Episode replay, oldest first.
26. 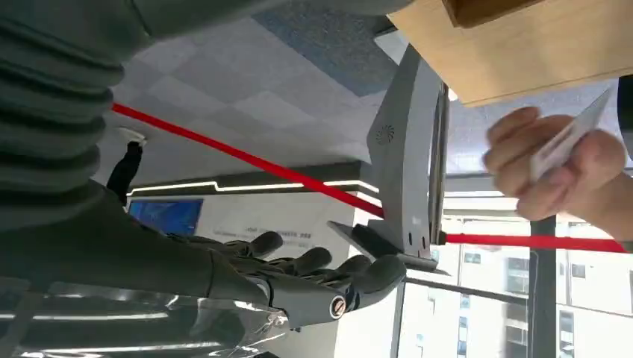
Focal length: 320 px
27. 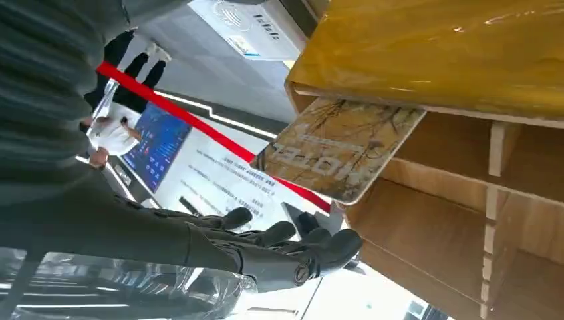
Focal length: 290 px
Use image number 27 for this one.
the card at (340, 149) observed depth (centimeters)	10.7
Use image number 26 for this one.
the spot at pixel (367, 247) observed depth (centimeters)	111.8
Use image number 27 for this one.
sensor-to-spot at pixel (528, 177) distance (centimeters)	9.8
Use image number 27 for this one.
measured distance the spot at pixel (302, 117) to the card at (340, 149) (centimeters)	3.4
